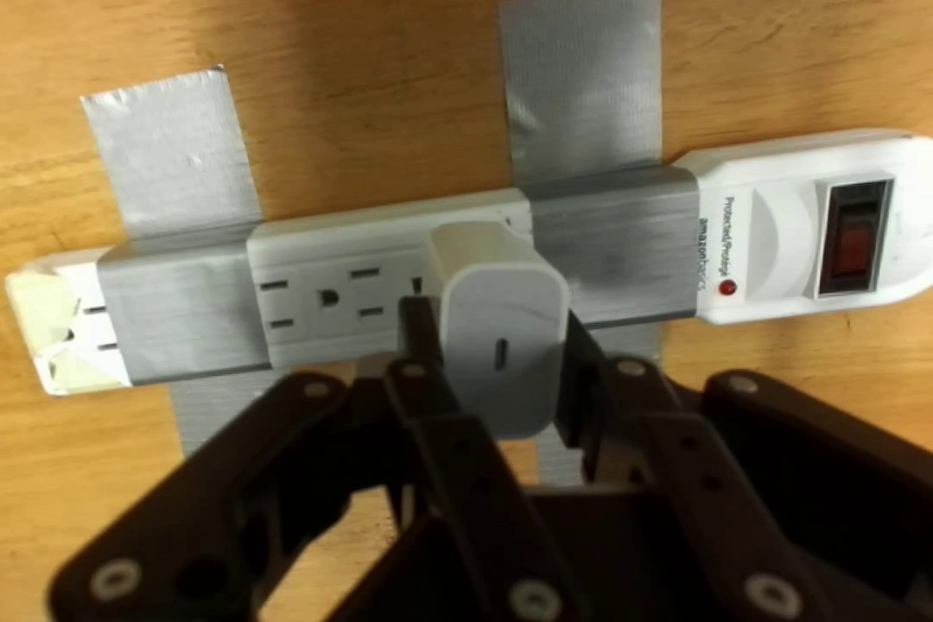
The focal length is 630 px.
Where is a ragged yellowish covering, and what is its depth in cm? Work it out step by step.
Position in the image: (42, 307)
Endpoints: (24, 271), (88, 391)
Apparent size = sqrt((88 - 24)**2 + (391 - 271)**2) = 136 px
Actual size ~ 4.2 cm
Distance = focal length * actual size / apparent size = 630 * 4.2 / 136 = 19.5 cm
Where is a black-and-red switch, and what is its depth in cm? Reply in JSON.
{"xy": [855, 238], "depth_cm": 18.3}
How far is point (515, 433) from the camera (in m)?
0.149
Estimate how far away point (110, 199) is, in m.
0.210
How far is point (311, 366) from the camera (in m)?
0.201
